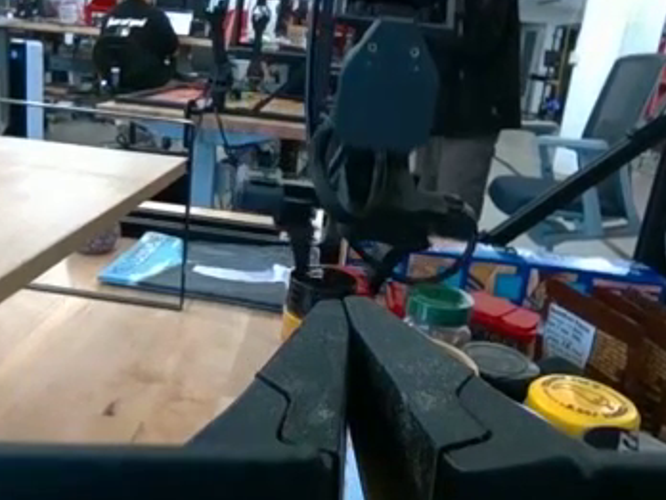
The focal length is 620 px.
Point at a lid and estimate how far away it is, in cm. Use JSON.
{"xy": [439, 305], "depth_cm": 39.2}
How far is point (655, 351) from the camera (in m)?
0.359
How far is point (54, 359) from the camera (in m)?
0.488
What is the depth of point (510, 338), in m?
0.432
